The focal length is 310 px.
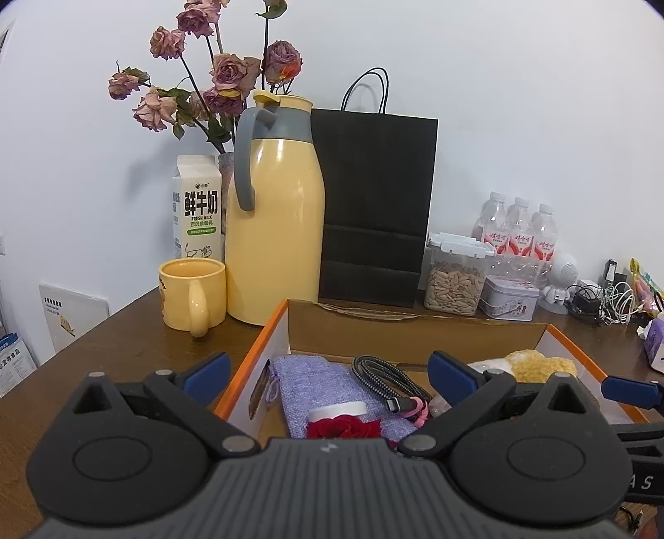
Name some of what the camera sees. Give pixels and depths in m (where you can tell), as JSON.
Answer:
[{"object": "small white round tin", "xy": [337, 409], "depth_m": 0.186}, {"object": "milk carton", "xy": [196, 203], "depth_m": 0.460}, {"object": "black paper bag", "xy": [374, 207], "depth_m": 0.504}, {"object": "yellow thermos jug", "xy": [275, 216], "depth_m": 0.378}, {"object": "purple cloth", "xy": [315, 384], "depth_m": 0.243}, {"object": "braided cable", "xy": [385, 378]}]

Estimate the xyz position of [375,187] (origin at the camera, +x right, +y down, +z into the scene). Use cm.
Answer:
(7.5, -14.8, 49.6)

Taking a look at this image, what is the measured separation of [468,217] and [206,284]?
517 millimetres

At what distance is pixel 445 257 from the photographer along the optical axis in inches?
19.52

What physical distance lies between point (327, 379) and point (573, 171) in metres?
0.718

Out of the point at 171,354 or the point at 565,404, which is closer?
the point at 565,404

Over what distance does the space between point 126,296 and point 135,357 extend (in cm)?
55.2

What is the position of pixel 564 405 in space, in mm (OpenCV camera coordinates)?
(74, 40, 71)

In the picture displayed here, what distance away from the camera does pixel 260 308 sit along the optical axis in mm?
410

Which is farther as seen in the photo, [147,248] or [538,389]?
[147,248]

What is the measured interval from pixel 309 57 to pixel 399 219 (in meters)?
0.395

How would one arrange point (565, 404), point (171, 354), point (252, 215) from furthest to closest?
point (252, 215), point (171, 354), point (565, 404)

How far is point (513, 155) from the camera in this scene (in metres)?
0.543

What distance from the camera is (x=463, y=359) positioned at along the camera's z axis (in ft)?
1.112

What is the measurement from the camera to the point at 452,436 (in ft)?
0.202

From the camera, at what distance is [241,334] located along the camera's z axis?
0.390 meters

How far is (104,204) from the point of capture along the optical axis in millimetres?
663

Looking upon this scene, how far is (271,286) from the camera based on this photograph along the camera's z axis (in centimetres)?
40.4
